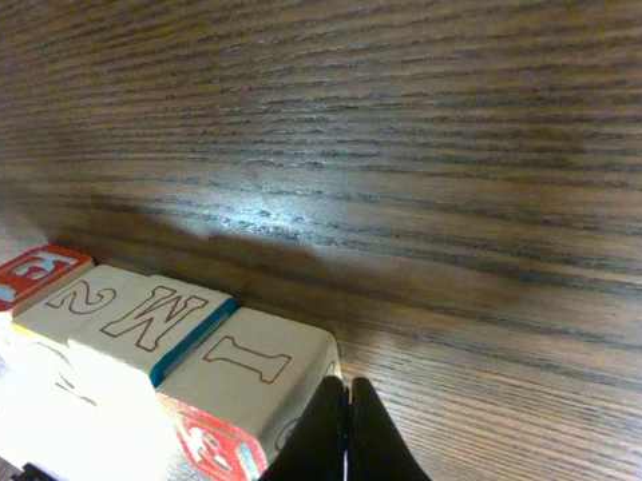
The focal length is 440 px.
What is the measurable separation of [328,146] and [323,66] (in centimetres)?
1.4

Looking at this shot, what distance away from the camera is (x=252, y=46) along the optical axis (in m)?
0.07

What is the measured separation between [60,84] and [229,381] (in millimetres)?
82

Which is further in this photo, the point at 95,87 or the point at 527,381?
the point at 95,87

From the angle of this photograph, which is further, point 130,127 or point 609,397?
point 130,127

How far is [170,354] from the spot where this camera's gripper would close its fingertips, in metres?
0.04

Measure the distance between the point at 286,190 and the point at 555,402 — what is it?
66mm

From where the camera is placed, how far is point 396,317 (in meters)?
0.09

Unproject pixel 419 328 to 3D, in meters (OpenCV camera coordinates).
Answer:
(0.020, 0.018, 0.088)

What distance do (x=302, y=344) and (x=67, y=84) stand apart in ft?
0.28

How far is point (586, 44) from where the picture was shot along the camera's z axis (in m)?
0.05

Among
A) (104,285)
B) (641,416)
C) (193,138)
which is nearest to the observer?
(641,416)

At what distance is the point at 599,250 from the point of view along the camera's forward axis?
6.2cm

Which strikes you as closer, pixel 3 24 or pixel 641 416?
pixel 641 416

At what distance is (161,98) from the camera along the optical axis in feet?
0.30

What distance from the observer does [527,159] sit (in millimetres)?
60

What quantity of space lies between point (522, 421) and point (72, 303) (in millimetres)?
118

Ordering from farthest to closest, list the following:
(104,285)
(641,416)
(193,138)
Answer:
(104,285) > (193,138) > (641,416)

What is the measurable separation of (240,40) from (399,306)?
0.190ft

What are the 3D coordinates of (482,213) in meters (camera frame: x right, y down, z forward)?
(0.026, -0.004, 0.068)

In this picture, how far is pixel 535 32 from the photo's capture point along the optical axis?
52mm

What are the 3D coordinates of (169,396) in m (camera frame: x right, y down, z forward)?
(-0.031, 0.032, 0.092)

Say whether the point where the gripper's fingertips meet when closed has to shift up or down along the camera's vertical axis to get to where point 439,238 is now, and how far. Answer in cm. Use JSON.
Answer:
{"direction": "up", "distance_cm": 3.5}

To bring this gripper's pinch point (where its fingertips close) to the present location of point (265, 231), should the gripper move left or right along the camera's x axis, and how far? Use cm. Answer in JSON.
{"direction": "left", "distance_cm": 1.7}

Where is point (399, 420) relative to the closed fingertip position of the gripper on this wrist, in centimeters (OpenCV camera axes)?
(1.5, 1.1, 1.4)

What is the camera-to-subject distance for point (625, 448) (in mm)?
77

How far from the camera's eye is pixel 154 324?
108 mm
